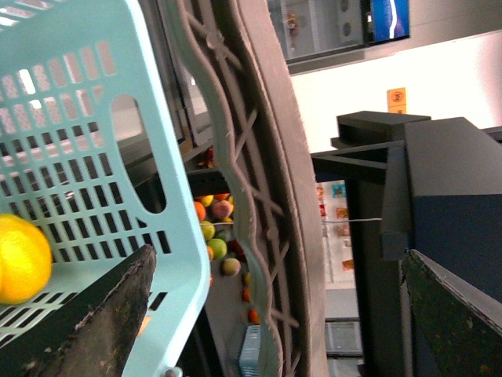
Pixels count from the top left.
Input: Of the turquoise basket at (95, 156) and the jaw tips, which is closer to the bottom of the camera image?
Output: the jaw tips
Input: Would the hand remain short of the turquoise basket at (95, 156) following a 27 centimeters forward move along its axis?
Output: no
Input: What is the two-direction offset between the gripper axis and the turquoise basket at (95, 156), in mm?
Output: left: 150, down: 45
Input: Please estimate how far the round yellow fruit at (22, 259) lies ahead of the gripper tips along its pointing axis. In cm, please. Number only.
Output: 12.3
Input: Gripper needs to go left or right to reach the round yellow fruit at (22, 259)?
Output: left
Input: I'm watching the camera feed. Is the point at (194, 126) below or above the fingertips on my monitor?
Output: above
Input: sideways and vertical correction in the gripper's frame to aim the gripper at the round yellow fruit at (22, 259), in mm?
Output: left: 204, down: 113
